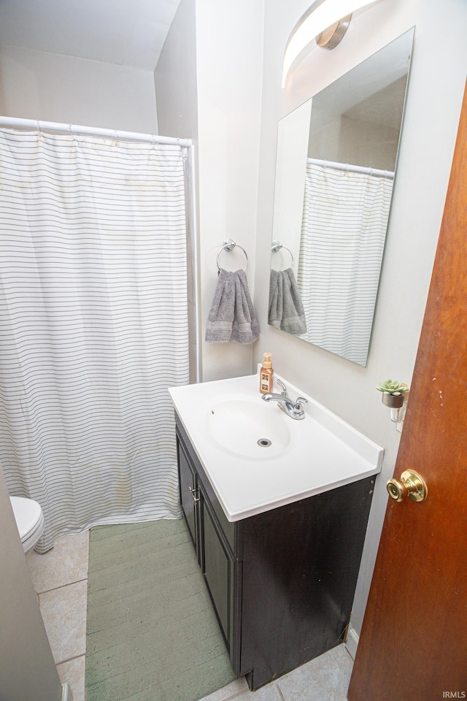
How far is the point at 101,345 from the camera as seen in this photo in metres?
1.48

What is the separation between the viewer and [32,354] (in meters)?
1.38

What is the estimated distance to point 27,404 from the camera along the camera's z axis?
1404mm

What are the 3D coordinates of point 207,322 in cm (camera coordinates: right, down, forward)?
(-13, -14, 151)

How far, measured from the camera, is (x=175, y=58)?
4.93 feet

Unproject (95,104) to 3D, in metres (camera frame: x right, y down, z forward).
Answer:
(-0.88, -1.56, 1.90)

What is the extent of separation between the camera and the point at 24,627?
760 mm

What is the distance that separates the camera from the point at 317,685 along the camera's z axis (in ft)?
3.61

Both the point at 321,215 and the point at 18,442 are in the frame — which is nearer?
the point at 321,215

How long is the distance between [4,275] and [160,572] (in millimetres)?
1549

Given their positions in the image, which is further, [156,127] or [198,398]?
[156,127]

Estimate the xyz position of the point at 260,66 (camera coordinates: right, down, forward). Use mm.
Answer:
(123, -1273, 1346)

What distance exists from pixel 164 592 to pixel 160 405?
87cm

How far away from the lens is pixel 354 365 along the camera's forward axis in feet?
3.32

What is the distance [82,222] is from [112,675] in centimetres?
180

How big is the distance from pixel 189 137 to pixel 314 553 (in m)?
1.80

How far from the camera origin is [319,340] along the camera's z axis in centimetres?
116

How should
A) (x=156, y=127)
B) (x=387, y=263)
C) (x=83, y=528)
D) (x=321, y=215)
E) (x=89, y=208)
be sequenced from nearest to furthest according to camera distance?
(x=387, y=263), (x=321, y=215), (x=89, y=208), (x=83, y=528), (x=156, y=127)

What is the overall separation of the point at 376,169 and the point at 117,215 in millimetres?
1061

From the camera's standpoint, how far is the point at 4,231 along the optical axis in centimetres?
121

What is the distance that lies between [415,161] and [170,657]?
1.86 m

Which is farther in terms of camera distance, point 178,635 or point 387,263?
point 178,635

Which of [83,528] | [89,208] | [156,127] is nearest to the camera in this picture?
[89,208]
